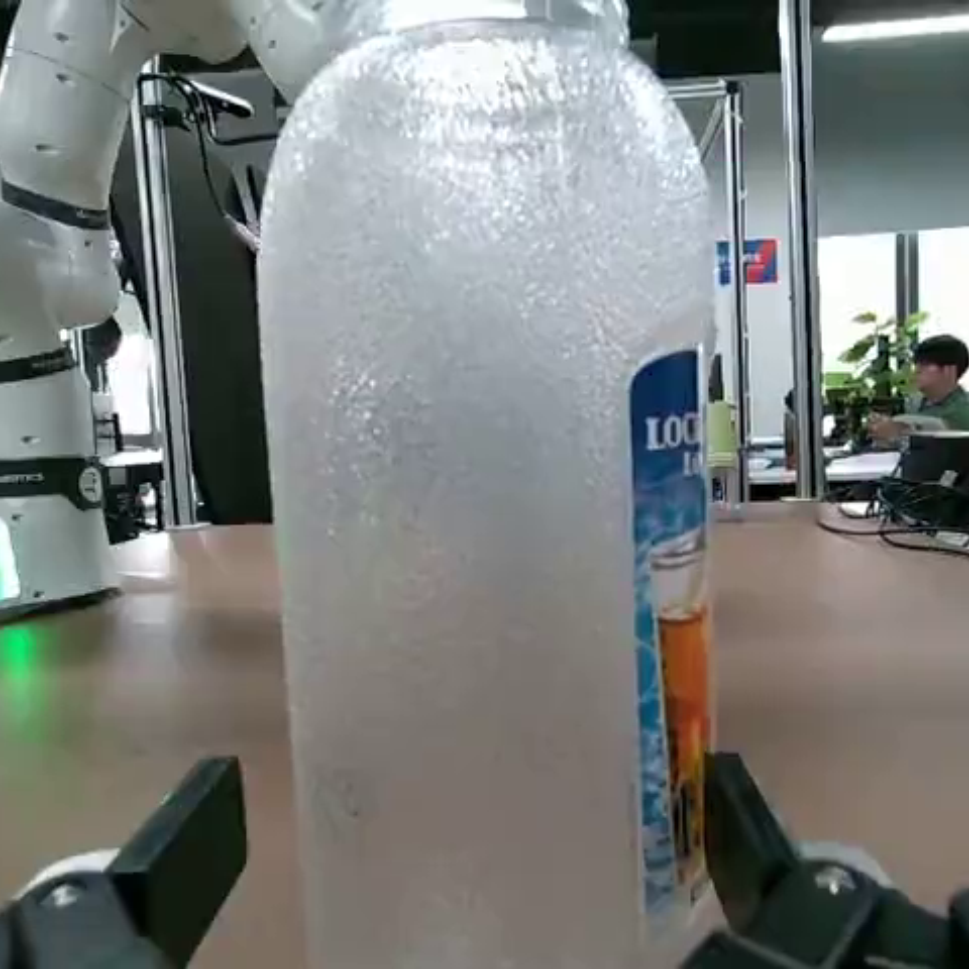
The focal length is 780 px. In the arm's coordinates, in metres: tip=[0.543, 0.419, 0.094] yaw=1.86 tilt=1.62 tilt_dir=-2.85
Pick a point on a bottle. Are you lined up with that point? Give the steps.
Bottle: at (487, 243)
Where the gripper would land if lowered vertically: below the image
Gap right in the image ≈ 0.007 m
Gap up in the image ≈ -0.029 m (measured parallel to the ground, though from here the point appears above the landing spot)
Image right, in the arm's axes = (cos(yaw), sin(yaw)) = (cos(1.86), sin(1.86)) = (-0.285, 0.958)
Image up, in the arm's axes = (-sin(yaw), cos(yaw)) = (-0.958, -0.285)
Move = gap right × image right + gap up × image up = 0.007 × (-0.285, 0.958) + (-0.029) × (-0.958, -0.285) = (0.026, 0.015) m
Target = tip + move = (0.543, 0.419) + (0.026, 0.015) = (0.569, 0.434) m
Length of the move = √(0.026² + 0.015²) = 0.030 m
Lined up (within 0.02 m)? 0.030 ≥ 0.02, so no
